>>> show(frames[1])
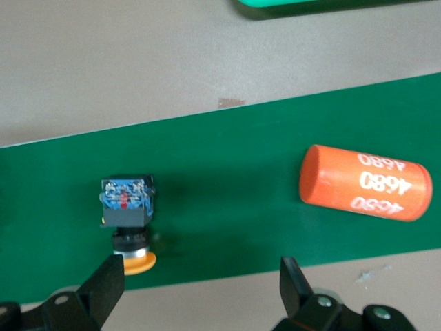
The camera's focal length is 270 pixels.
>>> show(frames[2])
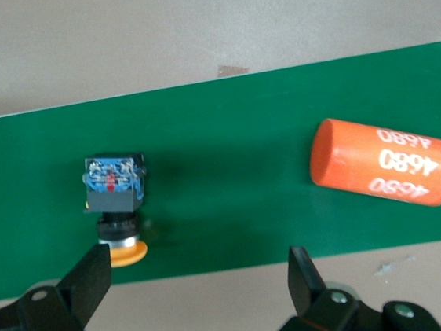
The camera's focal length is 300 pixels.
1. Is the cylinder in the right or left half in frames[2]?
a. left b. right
b.
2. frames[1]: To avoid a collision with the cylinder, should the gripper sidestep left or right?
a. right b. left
b.
